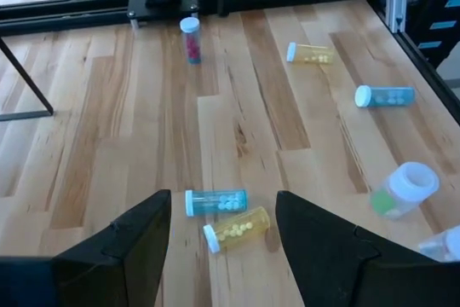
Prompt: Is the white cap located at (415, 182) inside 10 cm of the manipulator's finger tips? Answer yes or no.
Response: No

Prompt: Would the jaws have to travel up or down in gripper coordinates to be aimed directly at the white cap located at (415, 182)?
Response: Down

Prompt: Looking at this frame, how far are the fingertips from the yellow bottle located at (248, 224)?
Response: 17.5 cm

